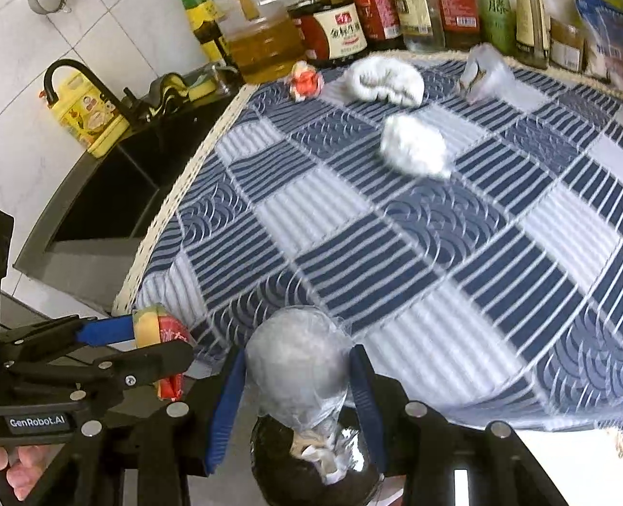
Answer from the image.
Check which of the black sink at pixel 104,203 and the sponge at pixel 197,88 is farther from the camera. the black sink
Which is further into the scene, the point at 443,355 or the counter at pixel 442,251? the counter at pixel 442,251
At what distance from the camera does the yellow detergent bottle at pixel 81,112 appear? 48.9 cm
